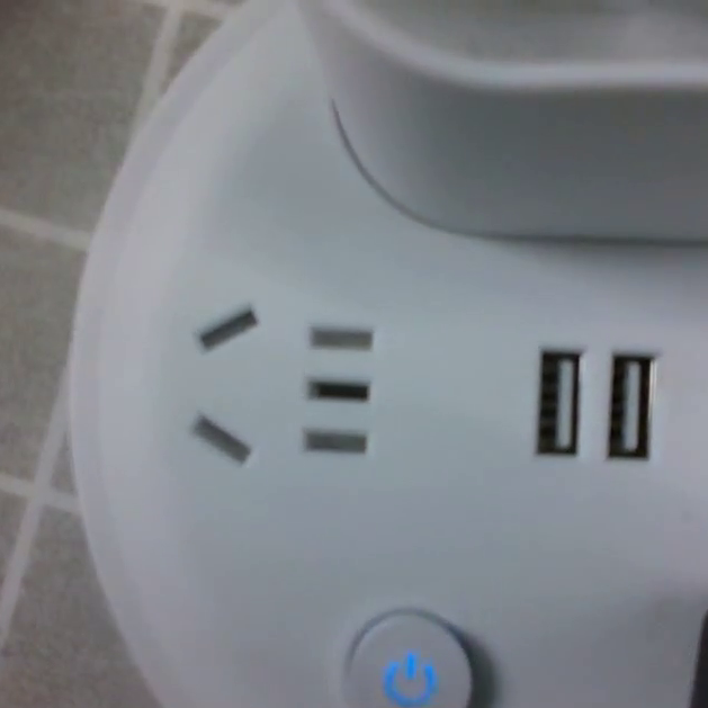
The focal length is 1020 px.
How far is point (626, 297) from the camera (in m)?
0.12
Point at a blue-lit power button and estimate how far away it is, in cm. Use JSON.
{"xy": [408, 671], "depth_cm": 12.2}
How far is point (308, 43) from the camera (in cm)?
12.4
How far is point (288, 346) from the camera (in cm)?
12.5
